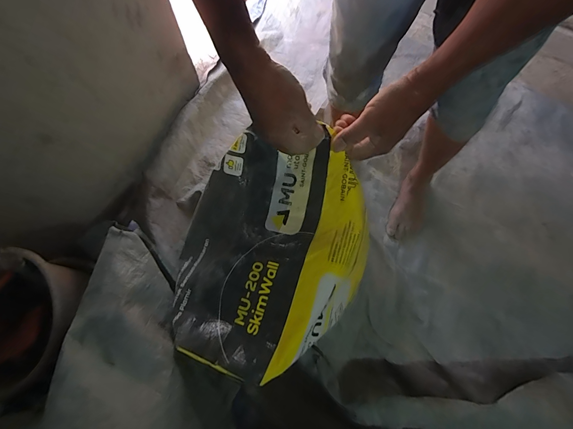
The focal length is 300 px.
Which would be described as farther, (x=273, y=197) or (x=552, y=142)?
(x=552, y=142)

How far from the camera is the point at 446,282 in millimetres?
845

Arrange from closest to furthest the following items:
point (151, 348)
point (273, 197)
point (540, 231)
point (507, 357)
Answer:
point (151, 348)
point (273, 197)
point (507, 357)
point (540, 231)

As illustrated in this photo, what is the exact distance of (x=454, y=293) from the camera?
0.84 m

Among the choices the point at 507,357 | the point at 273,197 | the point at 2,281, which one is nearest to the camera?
the point at 273,197

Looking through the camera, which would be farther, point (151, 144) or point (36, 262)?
point (151, 144)

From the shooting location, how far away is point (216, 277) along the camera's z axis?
41.9 cm

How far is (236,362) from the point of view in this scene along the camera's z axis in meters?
0.35

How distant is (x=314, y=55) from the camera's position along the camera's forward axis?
99.7 centimetres

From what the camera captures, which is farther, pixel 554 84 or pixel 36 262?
pixel 554 84

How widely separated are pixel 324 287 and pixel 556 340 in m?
0.84

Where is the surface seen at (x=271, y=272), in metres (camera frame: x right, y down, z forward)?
(-0.020, 0.077, 0.397)

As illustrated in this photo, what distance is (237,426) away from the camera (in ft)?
1.40

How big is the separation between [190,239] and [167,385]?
0.20 m

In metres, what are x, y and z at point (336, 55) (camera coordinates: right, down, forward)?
(0.092, -0.291, 0.545)

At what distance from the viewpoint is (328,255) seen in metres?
0.39

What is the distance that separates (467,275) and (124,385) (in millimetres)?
883

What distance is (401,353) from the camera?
0.76m

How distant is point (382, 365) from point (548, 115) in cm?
97.9

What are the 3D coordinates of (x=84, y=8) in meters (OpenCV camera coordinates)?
(-0.355, -0.363, 0.525)

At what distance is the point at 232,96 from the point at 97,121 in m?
0.43

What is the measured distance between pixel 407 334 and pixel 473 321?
0.21 m

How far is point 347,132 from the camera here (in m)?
0.37
